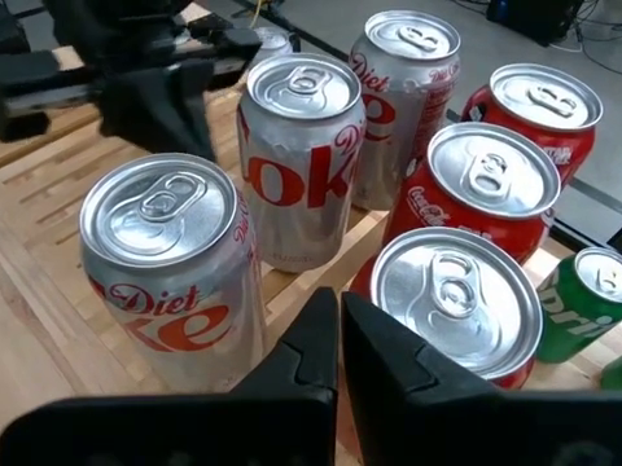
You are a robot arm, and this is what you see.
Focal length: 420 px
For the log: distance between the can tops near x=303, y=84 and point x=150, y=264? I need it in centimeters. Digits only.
11.5
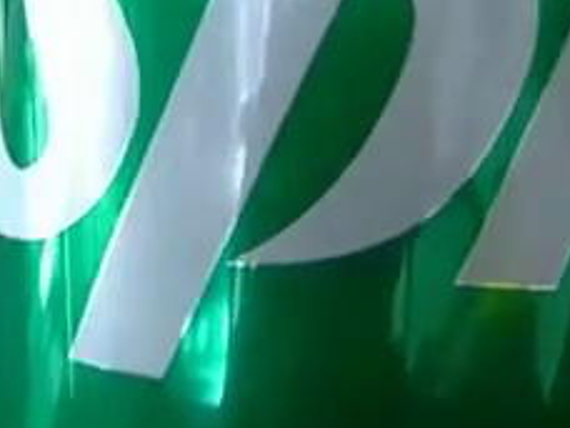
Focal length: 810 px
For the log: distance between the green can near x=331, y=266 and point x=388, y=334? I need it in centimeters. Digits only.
0.7
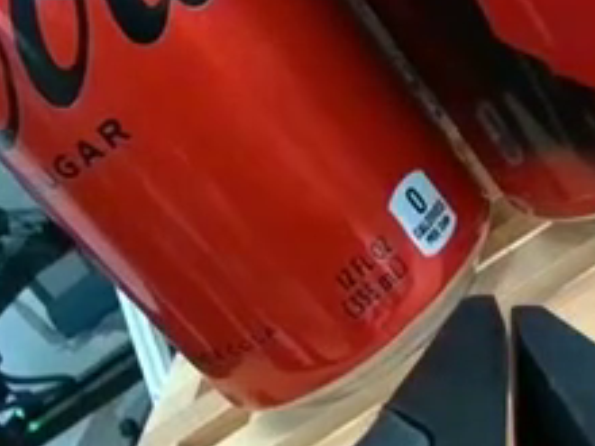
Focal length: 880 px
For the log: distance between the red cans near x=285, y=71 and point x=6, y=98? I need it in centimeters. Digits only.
4.1
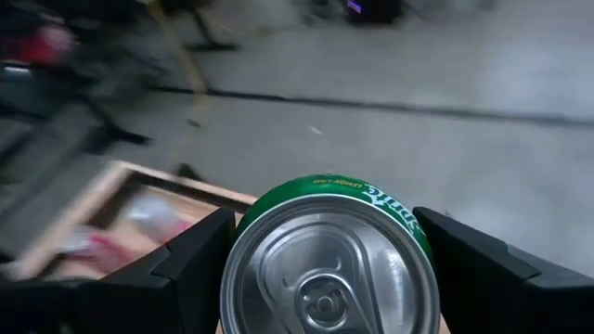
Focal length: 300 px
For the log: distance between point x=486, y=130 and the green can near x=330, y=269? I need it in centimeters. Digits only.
185.8
